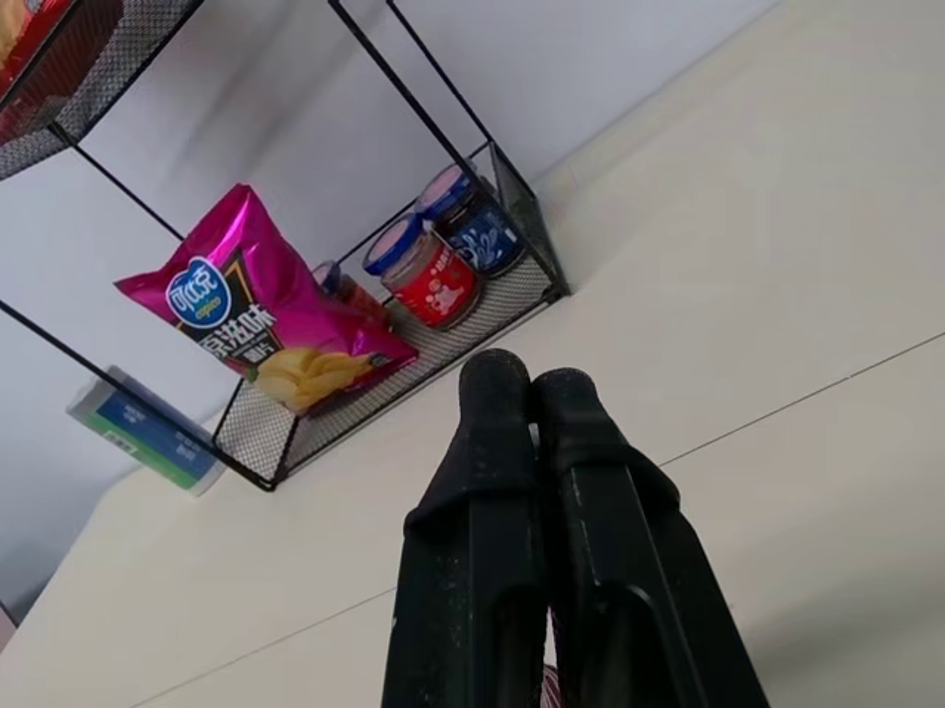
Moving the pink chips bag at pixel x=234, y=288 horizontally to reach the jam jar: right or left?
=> right
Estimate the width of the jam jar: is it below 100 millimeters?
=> yep
